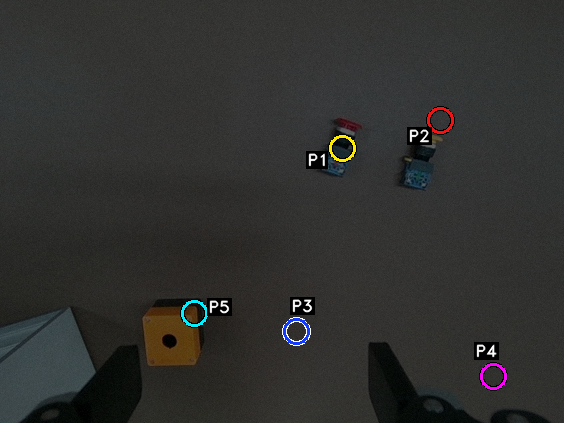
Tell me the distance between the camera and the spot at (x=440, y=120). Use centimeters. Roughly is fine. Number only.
56

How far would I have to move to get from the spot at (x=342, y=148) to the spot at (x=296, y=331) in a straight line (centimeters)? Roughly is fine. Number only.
30

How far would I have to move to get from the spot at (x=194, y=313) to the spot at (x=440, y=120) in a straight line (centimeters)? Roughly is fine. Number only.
45

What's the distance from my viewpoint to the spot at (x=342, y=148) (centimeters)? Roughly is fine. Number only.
54

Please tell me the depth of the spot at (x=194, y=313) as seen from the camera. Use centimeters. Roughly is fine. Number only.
57

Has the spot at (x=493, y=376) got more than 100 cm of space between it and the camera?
no

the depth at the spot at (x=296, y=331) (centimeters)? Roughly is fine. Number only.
62

